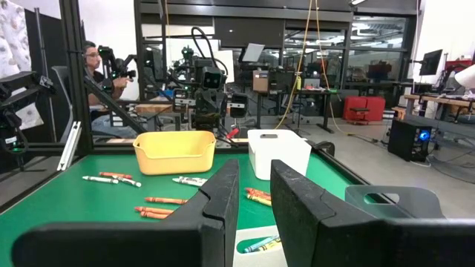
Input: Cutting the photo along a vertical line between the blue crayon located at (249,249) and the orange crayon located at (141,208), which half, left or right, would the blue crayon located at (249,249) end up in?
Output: right
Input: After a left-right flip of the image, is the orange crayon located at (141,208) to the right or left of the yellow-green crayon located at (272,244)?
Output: right
